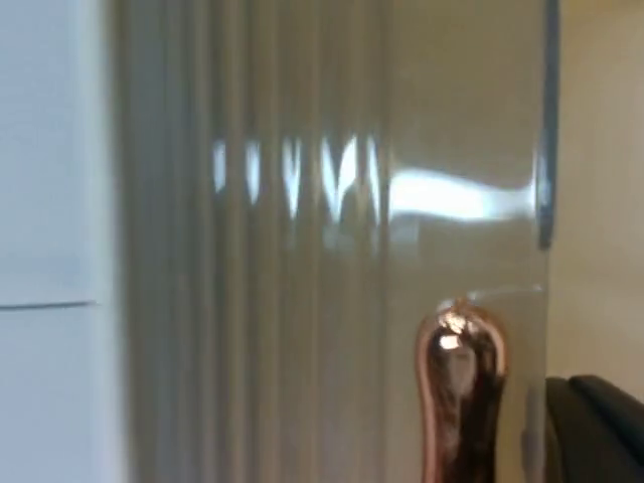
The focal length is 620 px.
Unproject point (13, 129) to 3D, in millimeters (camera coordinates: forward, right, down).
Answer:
(362, -182, -72)

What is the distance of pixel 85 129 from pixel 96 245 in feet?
0.235

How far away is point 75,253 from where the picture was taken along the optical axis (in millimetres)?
390

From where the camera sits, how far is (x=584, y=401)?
105 millimetres

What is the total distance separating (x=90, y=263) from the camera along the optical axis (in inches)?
15.50

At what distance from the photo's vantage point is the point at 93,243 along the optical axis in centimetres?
39.2

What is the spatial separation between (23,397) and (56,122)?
0.175 metres

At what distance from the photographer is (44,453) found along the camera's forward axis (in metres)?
0.401

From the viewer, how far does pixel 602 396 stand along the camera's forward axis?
107mm

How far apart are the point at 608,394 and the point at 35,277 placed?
357mm

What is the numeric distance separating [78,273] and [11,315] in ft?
0.153

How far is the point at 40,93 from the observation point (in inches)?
14.47

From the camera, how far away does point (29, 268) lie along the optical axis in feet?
1.246

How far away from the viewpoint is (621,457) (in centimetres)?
8.7

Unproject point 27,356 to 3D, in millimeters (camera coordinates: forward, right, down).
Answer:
(395, -189, 66)

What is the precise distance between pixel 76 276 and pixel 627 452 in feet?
1.203

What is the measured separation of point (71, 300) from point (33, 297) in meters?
0.022

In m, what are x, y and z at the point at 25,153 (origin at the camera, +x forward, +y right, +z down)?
(0.367, -0.177, -0.059)
